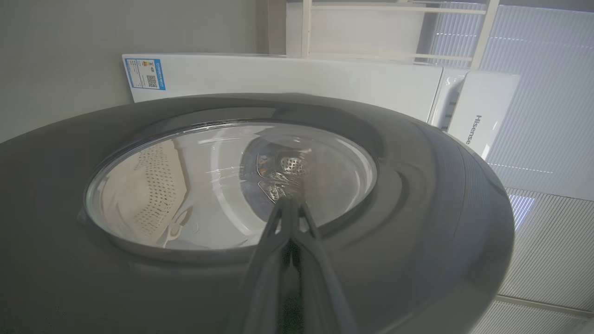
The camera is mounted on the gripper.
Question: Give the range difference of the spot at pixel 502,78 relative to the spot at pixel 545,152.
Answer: Around -70.4 centimetres

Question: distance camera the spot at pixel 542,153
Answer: Around 103.2 centimetres

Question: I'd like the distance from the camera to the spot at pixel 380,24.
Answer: Around 88.9 centimetres

